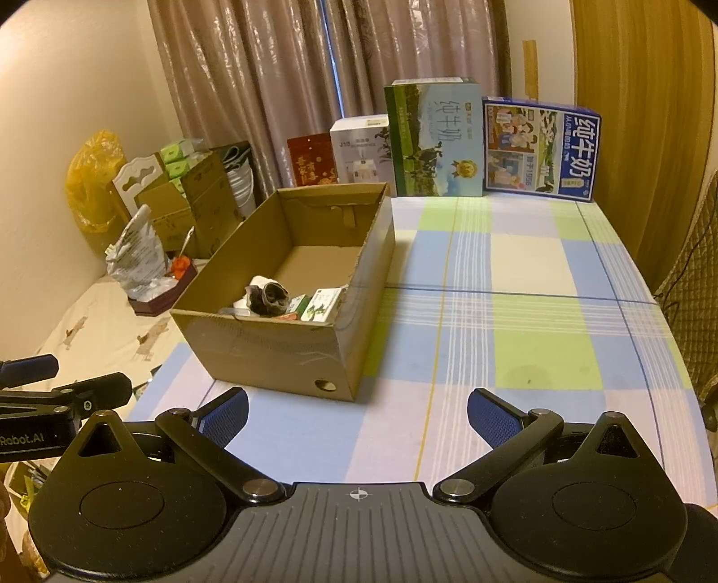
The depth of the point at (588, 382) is 34.3 centimetres.
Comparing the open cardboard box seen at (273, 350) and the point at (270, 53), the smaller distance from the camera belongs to the open cardboard box seen at (273, 350).
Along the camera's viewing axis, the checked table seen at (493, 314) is 45.8 centimetres out.
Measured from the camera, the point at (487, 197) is 71.2 centimetres away.
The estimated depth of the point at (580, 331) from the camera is 40.4 centimetres.
